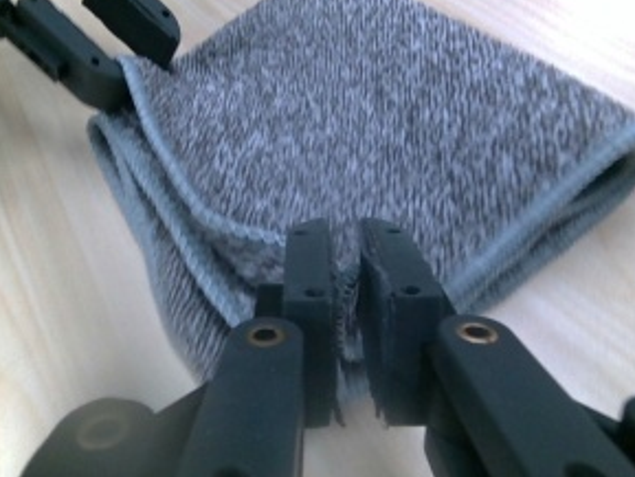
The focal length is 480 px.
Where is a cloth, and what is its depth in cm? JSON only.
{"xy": [387, 108], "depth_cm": 15.5}
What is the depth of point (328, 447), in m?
0.121
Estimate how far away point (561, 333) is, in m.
0.125
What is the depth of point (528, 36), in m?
0.191
